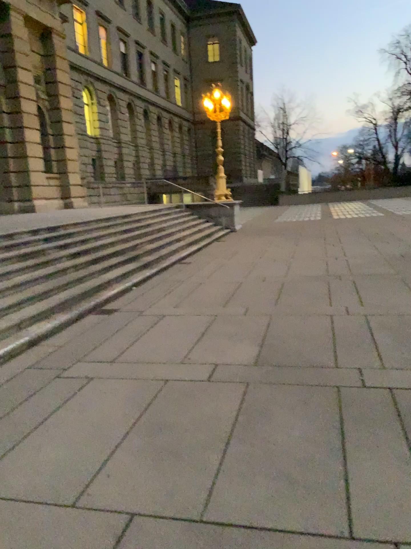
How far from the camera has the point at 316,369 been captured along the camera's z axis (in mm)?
4121

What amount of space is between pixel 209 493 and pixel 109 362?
2322 mm

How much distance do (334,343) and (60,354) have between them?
9.54ft

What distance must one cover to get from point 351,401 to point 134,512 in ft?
6.09

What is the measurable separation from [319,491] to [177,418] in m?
1.24

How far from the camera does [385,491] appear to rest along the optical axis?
8.09 feet

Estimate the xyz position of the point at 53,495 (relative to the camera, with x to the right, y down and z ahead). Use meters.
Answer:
(-0.86, 1.30, 2.61)

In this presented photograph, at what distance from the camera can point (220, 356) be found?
4.63 meters

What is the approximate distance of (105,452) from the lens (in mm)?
3018

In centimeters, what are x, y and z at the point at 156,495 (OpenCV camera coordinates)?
(-27, 127, 255)

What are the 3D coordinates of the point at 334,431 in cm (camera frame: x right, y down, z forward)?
(88, 110, 309)

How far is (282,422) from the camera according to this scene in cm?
325

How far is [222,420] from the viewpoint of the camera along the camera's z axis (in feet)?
11.0

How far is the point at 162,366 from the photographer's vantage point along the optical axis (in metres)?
4.44

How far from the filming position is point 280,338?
4.99m

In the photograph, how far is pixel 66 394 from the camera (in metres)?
3.96
